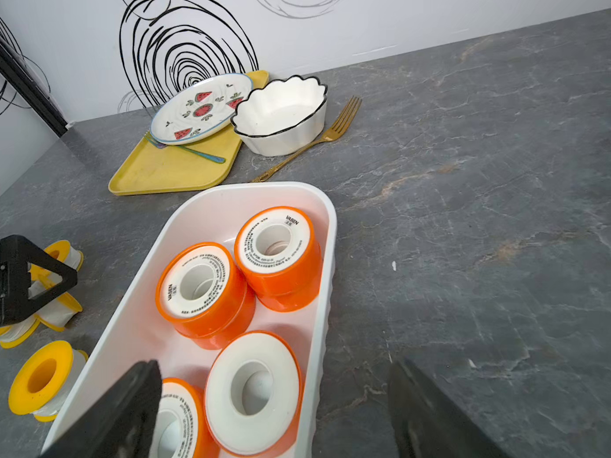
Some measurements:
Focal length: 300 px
Operator: Operator question: is the yellow-flanged spool at 48,375 on the right of the gripper?
Robot: no
Operator: Report fingertip-to-orange sealing tape spool at 277,246 range.
Robot: about 160 mm
Operator: Tell me the sideways offset of the gold fork relative to the end effector.
Robot: right: 102 mm
